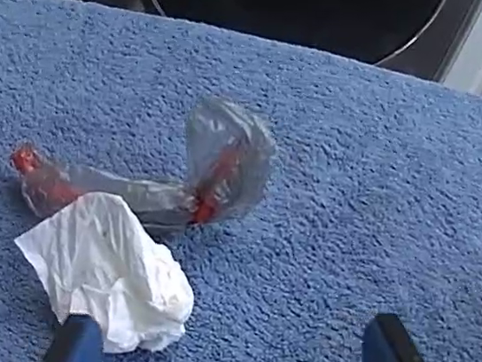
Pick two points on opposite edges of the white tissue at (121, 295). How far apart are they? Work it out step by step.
Actual span ≈ 6.9 cm
Endpoints: (65, 208), (155, 349)
Span in the image = √((155 - 65)² + (349 - 208)²) = 167 px
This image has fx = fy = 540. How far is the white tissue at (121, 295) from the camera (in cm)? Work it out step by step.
Distance from the camera = focal length · actual span / span in the image = 540 · 6.9 / 167 = 22.3 cm
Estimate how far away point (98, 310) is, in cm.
20.6
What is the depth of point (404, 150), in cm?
36.3
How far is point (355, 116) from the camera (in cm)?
37.8
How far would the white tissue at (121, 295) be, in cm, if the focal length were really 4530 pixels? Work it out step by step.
Distance from the camera = focal length · actual span / span in the image = 4530 · 6.9 / 167 = 187.2 cm
